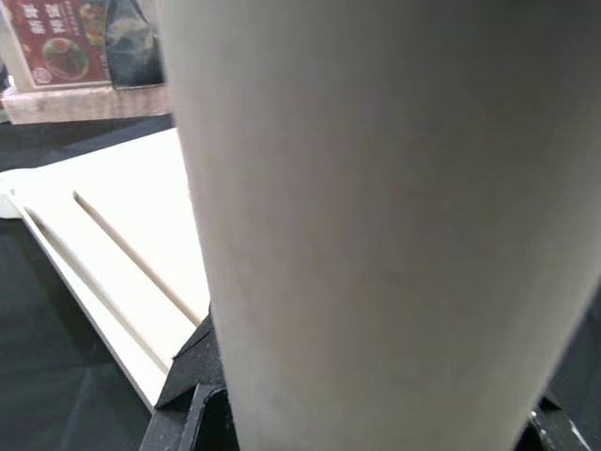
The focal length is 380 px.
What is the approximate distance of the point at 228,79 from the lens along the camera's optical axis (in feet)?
0.16

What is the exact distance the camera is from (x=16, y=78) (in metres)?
0.87

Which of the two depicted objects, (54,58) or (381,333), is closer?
(381,333)

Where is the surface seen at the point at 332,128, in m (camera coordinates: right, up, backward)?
(0.004, 0.012, -0.048)

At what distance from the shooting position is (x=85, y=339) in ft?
0.91

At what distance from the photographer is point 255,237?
53 mm

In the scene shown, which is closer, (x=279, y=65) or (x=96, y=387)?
(x=279, y=65)

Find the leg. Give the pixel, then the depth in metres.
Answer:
(376, 208), 0.049 metres

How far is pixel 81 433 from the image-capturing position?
0.726 ft

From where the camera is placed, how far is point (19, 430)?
0.22 metres

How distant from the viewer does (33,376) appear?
25.4 cm

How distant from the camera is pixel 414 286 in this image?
0.172 ft

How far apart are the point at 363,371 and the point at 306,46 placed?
0.05 m

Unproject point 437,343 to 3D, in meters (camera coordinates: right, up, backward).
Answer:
(0.020, -0.017, -0.055)

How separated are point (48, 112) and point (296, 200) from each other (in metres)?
1.03

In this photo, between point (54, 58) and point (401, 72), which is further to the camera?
point (54, 58)

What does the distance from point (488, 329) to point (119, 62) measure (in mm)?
998

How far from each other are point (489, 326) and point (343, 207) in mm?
28
